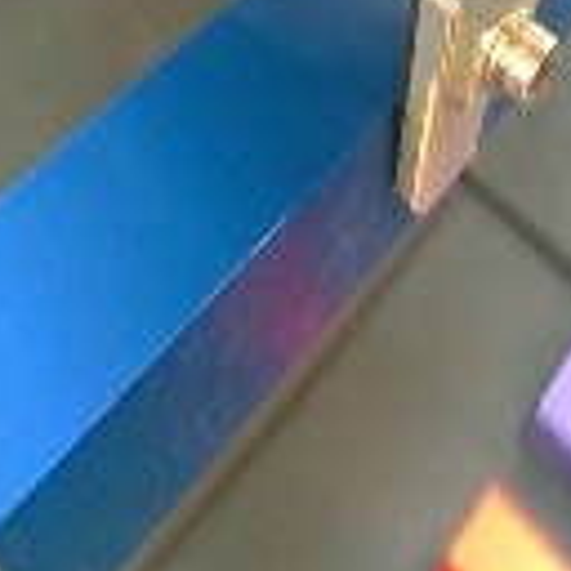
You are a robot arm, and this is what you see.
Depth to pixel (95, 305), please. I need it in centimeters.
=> 12.1 cm
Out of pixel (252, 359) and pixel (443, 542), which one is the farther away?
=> pixel (443, 542)
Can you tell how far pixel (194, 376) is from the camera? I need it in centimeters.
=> 12.8 cm
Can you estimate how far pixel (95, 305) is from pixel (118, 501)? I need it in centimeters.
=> 2.8 cm
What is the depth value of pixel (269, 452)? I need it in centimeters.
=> 36.0 cm
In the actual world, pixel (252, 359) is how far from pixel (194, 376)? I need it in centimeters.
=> 1.7 cm
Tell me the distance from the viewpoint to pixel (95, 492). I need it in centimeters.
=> 12.2 cm
